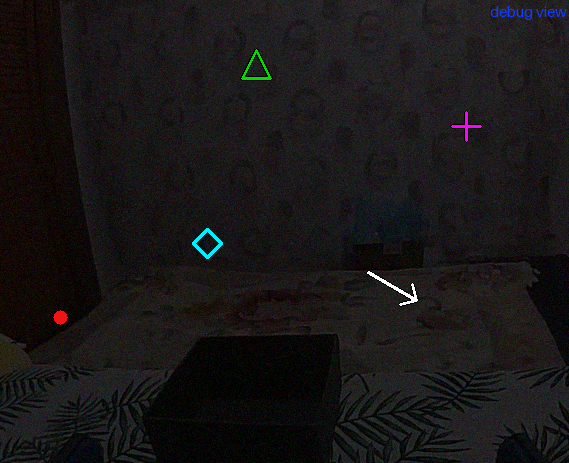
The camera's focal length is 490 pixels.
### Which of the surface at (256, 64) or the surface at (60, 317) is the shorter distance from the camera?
the surface at (60, 317)

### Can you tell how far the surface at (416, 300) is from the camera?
approximately 129 centimeters

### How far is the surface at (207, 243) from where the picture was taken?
approximately 236 centimeters

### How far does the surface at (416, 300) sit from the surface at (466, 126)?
approximately 110 centimeters

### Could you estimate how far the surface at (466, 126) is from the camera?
approximately 203 centimeters

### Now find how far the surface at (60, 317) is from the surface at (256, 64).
approximately 139 centimeters

